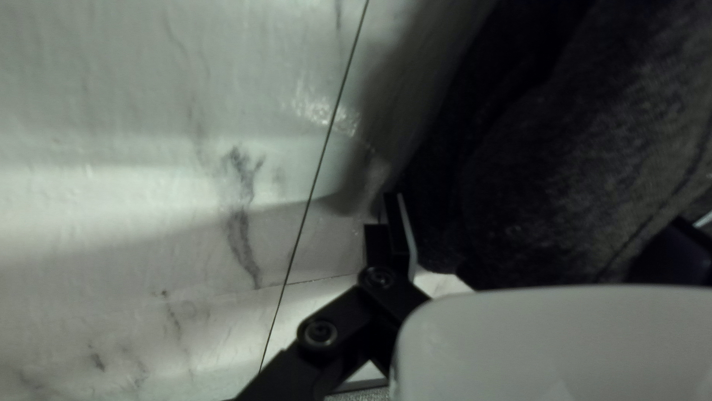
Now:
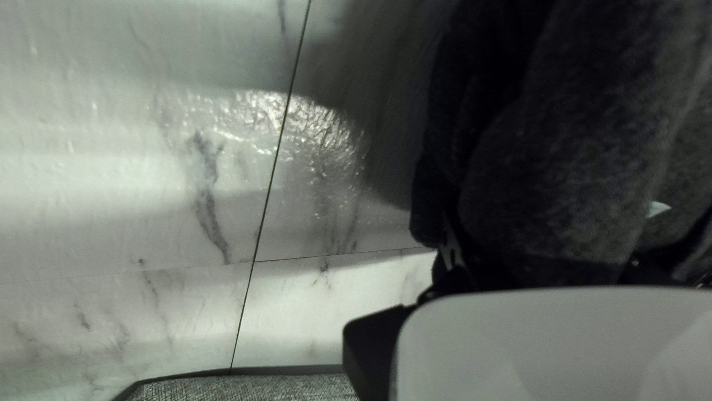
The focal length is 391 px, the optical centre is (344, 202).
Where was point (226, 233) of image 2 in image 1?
[258, 256]
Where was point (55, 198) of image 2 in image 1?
[69, 230]
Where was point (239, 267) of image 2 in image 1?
[269, 291]
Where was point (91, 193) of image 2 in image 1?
[111, 221]
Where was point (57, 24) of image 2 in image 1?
[77, 23]
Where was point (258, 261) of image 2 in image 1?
[290, 283]
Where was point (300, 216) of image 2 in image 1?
[337, 233]
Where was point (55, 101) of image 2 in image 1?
[72, 117]
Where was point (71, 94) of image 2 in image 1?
[91, 107]
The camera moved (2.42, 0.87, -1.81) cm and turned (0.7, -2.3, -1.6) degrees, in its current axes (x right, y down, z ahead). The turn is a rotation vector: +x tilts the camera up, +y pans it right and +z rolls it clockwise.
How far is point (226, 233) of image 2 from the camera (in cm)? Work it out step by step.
Match in image 1: (258, 256)
Lens distortion: small
With the camera's turn undone = (258, 256) rotated by (-0.7, 2.3, 1.6) degrees = (273, 258)
Shift in x = 273 - 226 = 47 px
Pixels from centre = 273 - 344 = -71 px
Depth = (focal length * move right - pixels from centre * move ahead) / shift = (391 * 2.42 - (-71) * (-1.81)) / 47 = (946.22 - 128.51) / 47 = 817.71 / 47 = 17.4 cm
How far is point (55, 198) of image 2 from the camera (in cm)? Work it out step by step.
Match in image 1: (69, 230)
Lens distortion: small
With the camera's turn undone = (69, 230) rotated by (-0.7, 2.3, 1.6) degrees = (91, 227)
Shift in x = 91 - 55 = 36 px
Pixels from centre = 91 - 344 = -253 px
Depth = (focal length * move right - pixels from centre * move ahead) / shift = (391 * 2.42 - (-253) * (-1.81)) / 36 = (946.22 - 457.93) / 36 = 488.29 / 36 = 13.6 cm
